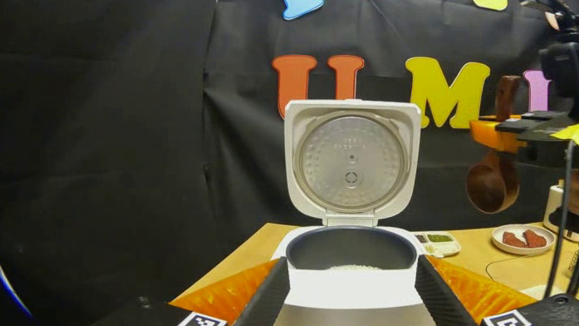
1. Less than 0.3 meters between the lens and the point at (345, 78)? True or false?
false
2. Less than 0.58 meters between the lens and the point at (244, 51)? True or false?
false
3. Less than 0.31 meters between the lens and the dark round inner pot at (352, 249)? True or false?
false
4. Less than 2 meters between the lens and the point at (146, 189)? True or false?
true
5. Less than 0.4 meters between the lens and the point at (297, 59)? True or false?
false
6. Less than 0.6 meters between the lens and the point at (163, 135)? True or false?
false
